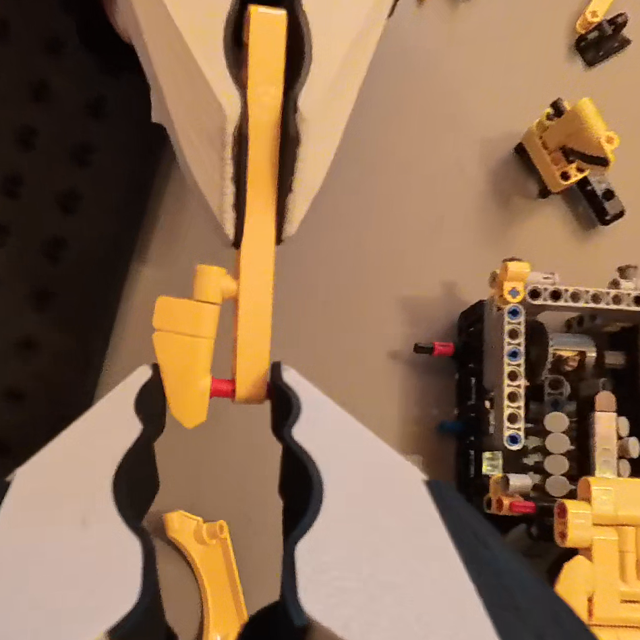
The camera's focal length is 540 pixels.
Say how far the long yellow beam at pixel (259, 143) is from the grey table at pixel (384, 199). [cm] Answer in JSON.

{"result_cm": 15.1}

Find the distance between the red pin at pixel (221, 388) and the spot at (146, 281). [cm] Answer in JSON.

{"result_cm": 12.9}

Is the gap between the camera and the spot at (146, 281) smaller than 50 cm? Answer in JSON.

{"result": true}

